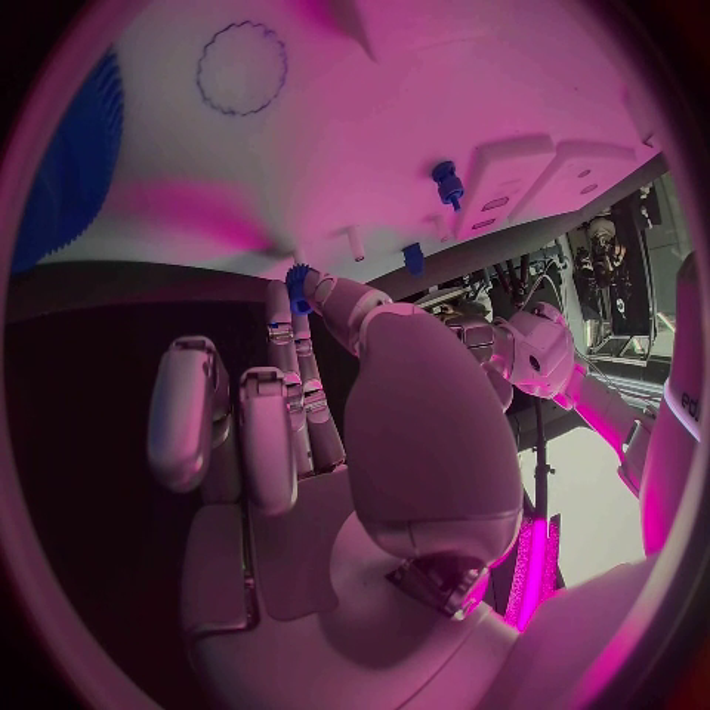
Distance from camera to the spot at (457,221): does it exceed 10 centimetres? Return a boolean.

True

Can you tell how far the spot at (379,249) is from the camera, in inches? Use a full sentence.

The spot at (379,249) lies at roughly 6.9 inches from the camera.

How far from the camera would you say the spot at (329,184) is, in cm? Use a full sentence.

The estimated depth of the spot at (329,184) from the camera is 8.0 centimetres.

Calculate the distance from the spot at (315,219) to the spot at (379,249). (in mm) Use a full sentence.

The segment joining the spot at (315,219) and the spot at (379,249) has a length of 87 millimetres.

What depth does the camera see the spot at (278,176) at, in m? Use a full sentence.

From the lens, the spot at (278,176) is about 0.065 metres away.

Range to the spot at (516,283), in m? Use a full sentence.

The z-distance from the camera to the spot at (516,283) is 0.572 metres.

